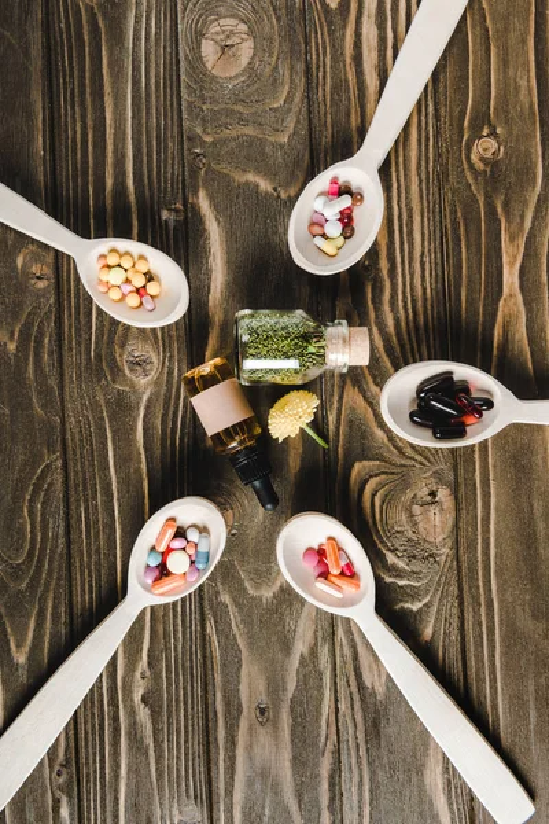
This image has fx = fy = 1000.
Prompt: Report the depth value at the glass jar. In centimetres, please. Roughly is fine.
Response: 60 cm.

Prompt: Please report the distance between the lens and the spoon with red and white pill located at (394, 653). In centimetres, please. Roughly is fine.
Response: 62 cm.

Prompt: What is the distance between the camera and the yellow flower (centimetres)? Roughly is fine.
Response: 60 cm.

